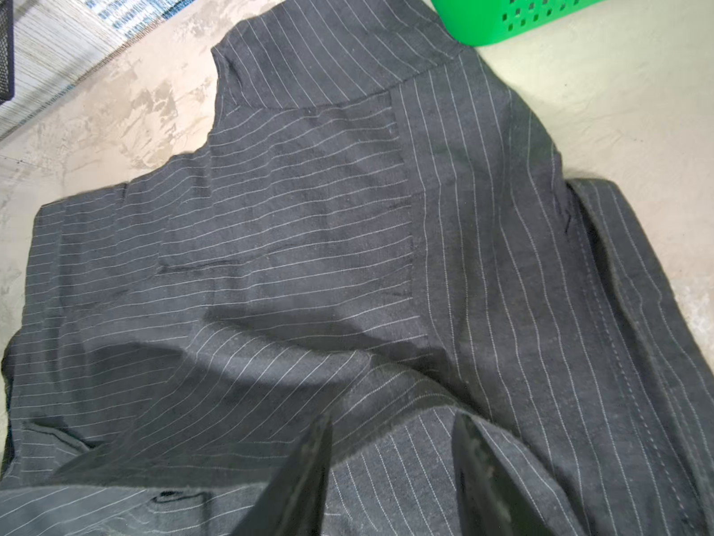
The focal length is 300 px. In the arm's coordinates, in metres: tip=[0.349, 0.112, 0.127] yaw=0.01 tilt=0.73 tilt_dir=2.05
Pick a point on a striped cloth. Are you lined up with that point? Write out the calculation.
Striped cloth: at (368, 265)
Spot straight below the gripper: (451, 379)
Offset right in the image ≈ -0.062 m
Offset up in the image ≈ 0.073 m
Image right, in the arm's axes = (cos(yaw), sin(yaw)) = (cos(0.01), sin(0.01)) = (1.000, 0.010)
Image up, in the arm's axes = (-sin(yaw), cos(yaw)) = (-0.010, 1.000)
Move = offset right * image right + offset up * image up = -0.062 * (1.000, 0.010) + 0.073 * (-0.010, 1.000) = (-0.063, 0.072) m
Target = tip + move = (0.349, 0.112) + (-0.063, 0.072) = (0.286, 0.184) m
Distance to move = sqrt((-0.063)^2 + 0.072^2) = 0.096 m
Lined up (within 0.02 m)? 0.096 >= 0.02, so no
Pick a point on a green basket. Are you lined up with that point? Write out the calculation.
Green basket: at (478, 21)
Spot straight below the gripper: (451, 379)
Offset right in the image ≈ 0.029 m
Offset up in the image ≈ 0.203 m
Image right, in the arm's axes = (cos(yaw), sin(yaw)) = (cos(0.01), sin(0.01)) = (1.000, 0.010)
Image up, in the arm's axes = (-sin(yaw), cos(yaw)) = (-0.010, 1.000)
Move = offset right * image right + offset up * image up = 0.029 * (1.000, 0.010) + 0.203 * (-0.010, 1.000) = (0.027, 0.203) m
Target = tip + move = (0.349, 0.112) + (0.027, 0.203) = (0.376, 0.315) m
Distance to move = sqrt(0.027^2 + 0.203^2) = 0.205 m
Lined up (within 0.02 m)? 0.205 >= 0.02, so no
